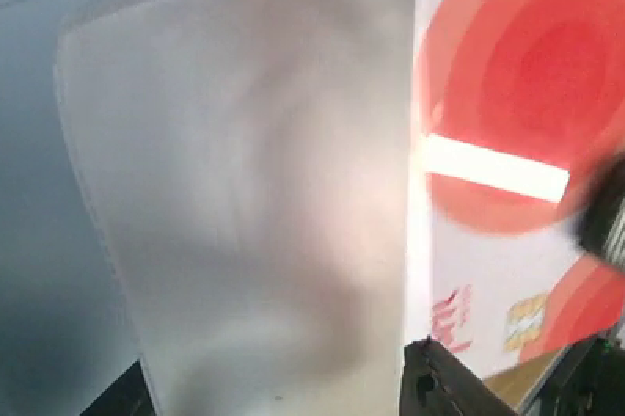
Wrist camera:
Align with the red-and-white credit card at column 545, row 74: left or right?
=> Right.
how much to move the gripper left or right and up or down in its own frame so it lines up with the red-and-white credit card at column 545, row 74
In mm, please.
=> 37 mm right, 44 mm up.
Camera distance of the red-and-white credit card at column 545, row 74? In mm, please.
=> Around 92 mm.
